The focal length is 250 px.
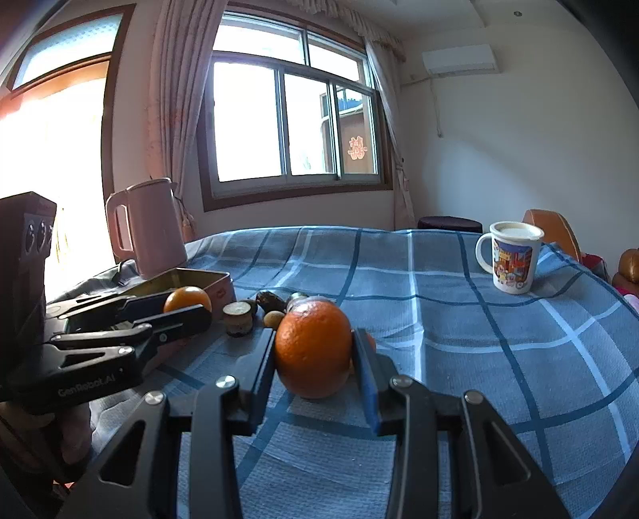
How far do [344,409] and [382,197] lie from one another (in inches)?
93.62

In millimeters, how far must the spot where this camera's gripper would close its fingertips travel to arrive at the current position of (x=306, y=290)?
243

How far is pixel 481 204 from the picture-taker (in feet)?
6.356

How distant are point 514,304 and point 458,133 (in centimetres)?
245.4

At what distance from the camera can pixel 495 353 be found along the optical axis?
7.23 inches

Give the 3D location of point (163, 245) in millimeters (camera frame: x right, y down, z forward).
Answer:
(-347, -65, 492)

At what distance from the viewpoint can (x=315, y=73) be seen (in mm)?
1477

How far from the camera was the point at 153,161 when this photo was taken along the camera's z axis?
91.6 cm

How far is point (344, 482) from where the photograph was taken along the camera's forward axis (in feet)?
0.340

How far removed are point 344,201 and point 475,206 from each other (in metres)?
1.377

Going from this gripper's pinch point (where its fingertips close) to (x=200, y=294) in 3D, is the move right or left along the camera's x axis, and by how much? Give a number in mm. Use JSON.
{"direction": "left", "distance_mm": 81}

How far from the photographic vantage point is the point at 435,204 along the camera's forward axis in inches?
91.81

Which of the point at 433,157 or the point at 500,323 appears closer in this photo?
the point at 500,323

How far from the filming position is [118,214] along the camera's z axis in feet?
2.980

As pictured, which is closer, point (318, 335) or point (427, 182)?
point (318, 335)

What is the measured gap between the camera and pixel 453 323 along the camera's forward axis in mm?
248

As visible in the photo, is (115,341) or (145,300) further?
(145,300)

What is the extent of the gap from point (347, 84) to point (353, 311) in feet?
7.469

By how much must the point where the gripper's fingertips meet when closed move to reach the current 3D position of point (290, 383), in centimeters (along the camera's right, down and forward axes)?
(-1.1, 1.3, -2.8)

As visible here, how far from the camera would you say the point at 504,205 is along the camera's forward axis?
1745 mm

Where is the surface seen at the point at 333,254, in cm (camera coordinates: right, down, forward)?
(4.2, -3.7, 47.4)

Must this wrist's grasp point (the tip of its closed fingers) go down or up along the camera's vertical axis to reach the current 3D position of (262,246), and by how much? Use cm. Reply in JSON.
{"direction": "up", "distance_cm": 9.7}

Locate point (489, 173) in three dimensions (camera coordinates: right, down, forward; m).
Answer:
(1.721, -0.971, 1.753)

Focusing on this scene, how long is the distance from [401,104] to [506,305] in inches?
109.60

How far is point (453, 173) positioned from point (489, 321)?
8.057 feet

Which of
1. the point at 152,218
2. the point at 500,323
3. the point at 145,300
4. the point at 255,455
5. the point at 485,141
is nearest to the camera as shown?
the point at 255,455

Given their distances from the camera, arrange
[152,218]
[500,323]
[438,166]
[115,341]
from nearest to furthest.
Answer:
[115,341], [500,323], [152,218], [438,166]
